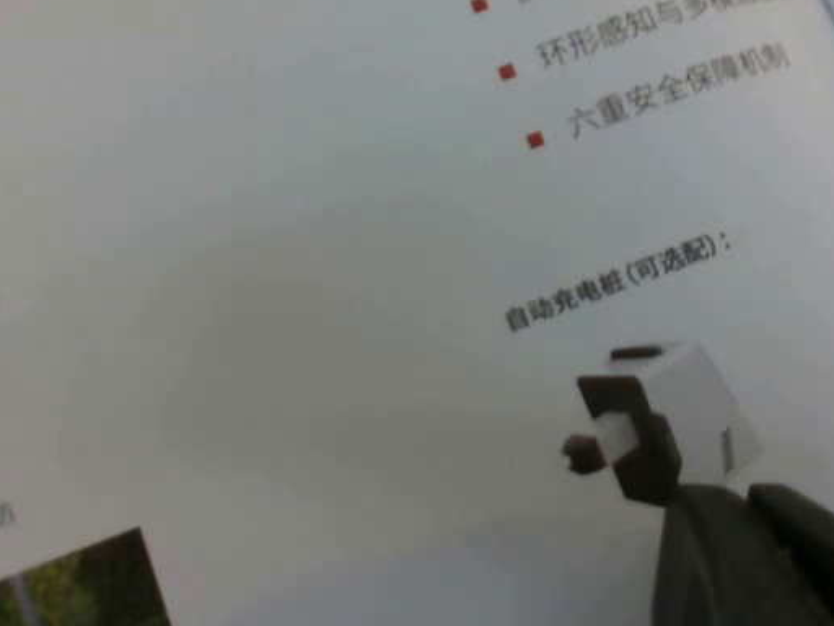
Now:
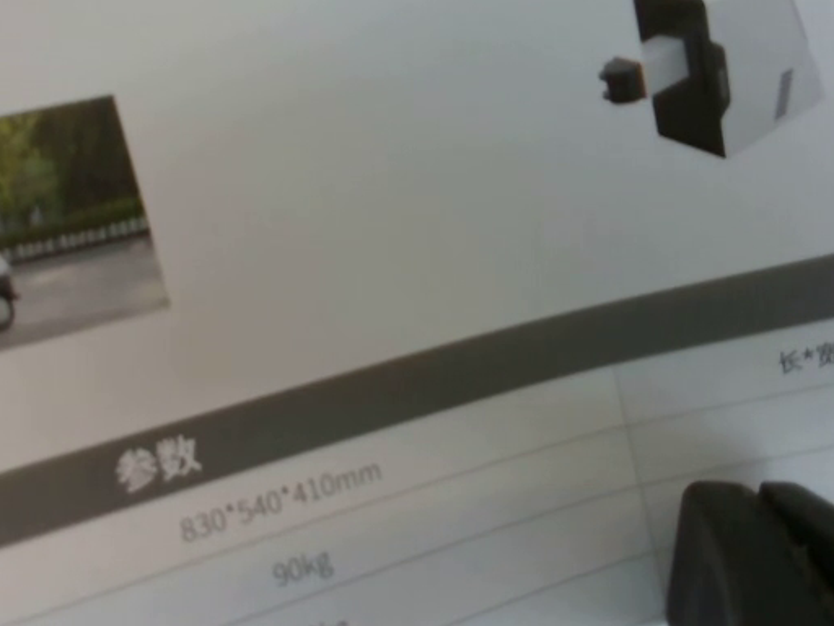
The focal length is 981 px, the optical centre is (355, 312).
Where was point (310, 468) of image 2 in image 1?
out of view
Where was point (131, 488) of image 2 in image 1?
out of view
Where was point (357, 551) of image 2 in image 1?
out of view
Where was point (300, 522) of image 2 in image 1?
out of view
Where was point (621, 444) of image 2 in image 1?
out of view
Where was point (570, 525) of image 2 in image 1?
out of view
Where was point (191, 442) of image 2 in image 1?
out of view
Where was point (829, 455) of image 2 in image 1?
out of view
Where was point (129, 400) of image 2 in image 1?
out of view
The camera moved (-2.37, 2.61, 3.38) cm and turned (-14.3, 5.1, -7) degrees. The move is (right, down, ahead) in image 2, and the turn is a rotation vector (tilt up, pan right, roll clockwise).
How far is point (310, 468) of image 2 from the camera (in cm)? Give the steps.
Same point in image 1: out of view, so can't triangulate
Depth by eye: about 10.6 cm
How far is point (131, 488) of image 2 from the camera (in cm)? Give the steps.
Same point in image 1: out of view, so can't triangulate
Depth by eye: about 10.2 cm
